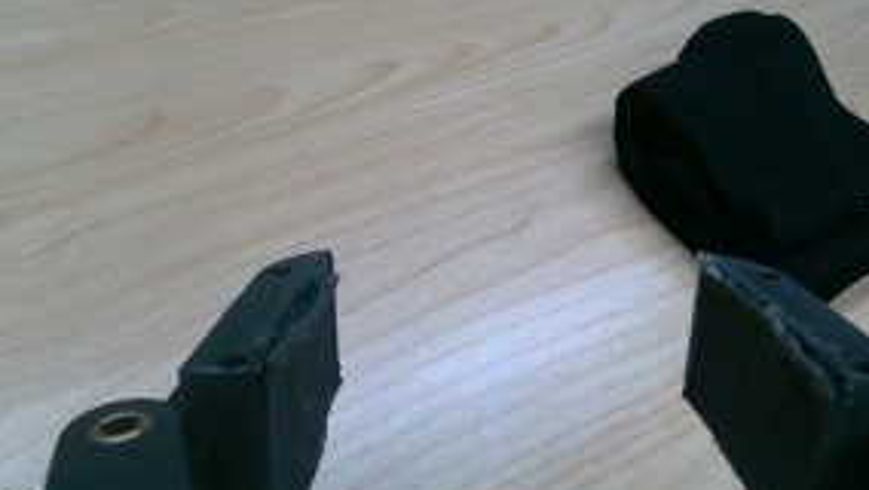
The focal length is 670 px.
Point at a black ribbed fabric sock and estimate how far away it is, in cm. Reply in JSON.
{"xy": [757, 166], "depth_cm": 21.4}
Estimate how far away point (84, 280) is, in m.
0.18
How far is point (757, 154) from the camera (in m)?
0.22
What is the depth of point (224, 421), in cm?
6.9
